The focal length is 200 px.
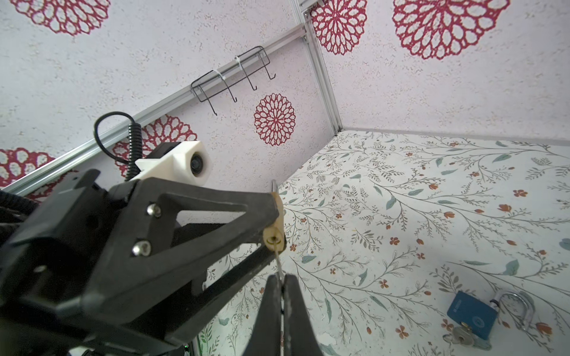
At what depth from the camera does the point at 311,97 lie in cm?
78.2

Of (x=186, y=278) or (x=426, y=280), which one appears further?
(x=426, y=280)

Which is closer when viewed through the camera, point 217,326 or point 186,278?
point 186,278

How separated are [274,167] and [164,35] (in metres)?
0.477

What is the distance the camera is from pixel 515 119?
433 millimetres

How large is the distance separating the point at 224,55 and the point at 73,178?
0.584 metres

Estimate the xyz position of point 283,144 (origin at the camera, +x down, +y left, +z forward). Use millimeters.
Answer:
(-101, 0, 755)

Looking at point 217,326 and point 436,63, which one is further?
point 436,63

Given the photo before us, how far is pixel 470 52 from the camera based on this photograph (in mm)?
428

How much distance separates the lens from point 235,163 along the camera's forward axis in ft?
2.206

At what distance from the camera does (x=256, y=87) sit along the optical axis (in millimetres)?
658

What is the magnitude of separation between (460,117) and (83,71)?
0.898 m

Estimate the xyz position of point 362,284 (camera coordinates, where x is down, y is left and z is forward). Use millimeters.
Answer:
(175, -134, 335)

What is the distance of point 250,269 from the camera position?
116 millimetres

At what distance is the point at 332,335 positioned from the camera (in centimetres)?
29.9

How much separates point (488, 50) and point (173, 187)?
0.613m

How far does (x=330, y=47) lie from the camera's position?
681 mm
